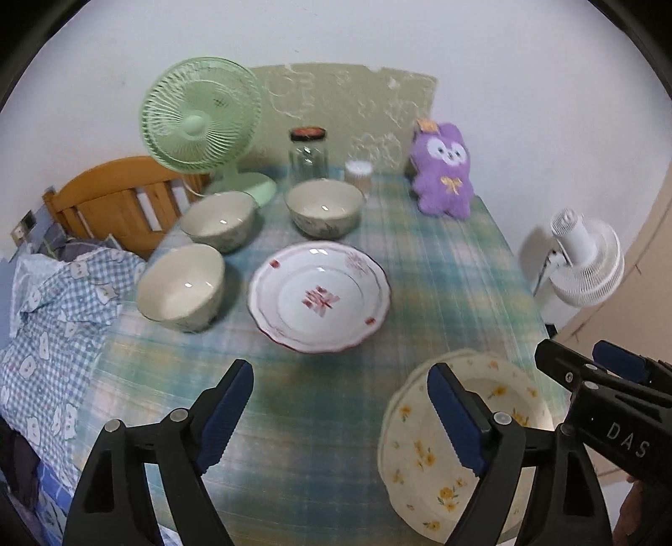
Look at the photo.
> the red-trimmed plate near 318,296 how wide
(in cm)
17.4
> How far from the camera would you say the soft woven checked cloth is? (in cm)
20.8
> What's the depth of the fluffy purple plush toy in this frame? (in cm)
43.9
